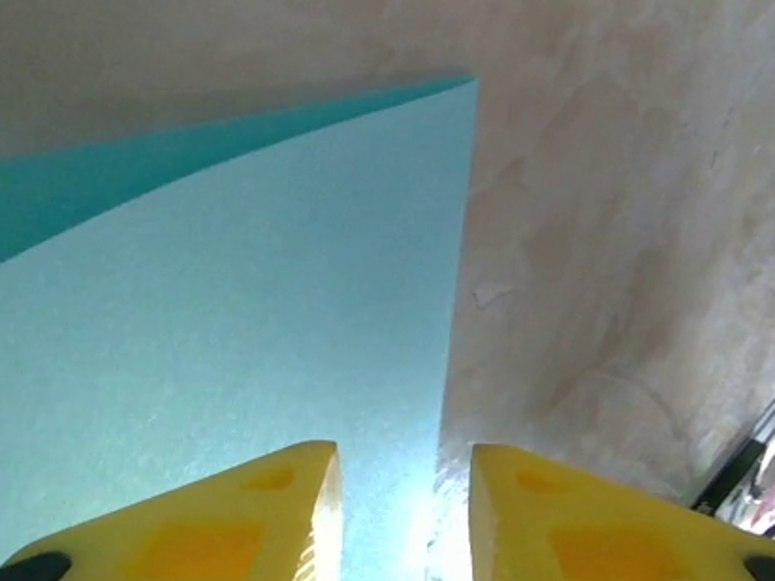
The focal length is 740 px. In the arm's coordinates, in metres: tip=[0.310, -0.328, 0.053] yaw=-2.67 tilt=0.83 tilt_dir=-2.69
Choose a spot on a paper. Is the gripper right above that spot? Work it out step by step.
Paper: at (258, 305)
Where the gripper would land: (233, 355)
Error right in the picture ~ 0.005 m
Error up in the picture ~ 0.008 m
Picture right, in the arm's axes = (cos(yaw), sin(yaw)) = (cos(-2.67), sin(-2.67)) = (-0.891, -0.454)
Picture up, in the arm's axes = (-sin(yaw), cos(yaw)) = (0.454, -0.891)
Move = error right * picture right + error up * picture up = 0.005 * (-0.891, -0.454) + 0.008 * (0.454, -0.891) = (-0.001, -0.009) m
Goal = tip + move = (0.310, -0.328) + (-0.001, -0.009) = (0.309, -0.337) m
Distance to move = sqrt((-0.001)**2 + (-0.009)**2) = 0.009 m
Lined up (within 0.02 m)? 0.009 < 0.02, so yes
